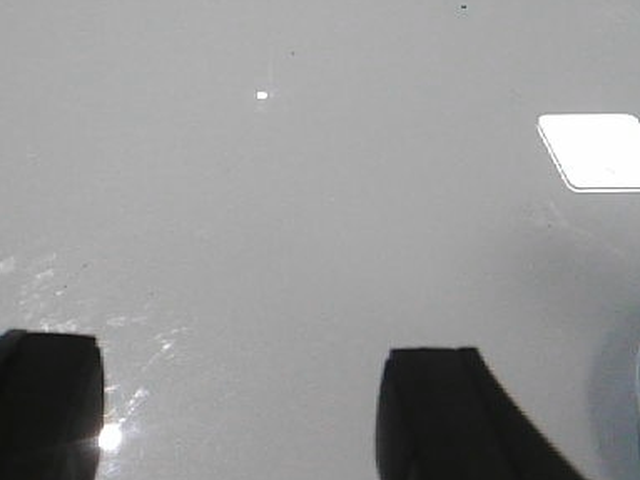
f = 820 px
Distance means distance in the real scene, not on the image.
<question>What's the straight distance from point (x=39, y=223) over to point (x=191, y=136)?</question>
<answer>Approximately 12 centimeters.</answer>
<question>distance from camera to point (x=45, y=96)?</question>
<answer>Its depth is about 56 centimeters.</answer>
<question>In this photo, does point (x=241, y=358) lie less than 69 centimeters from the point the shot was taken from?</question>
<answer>yep</answer>
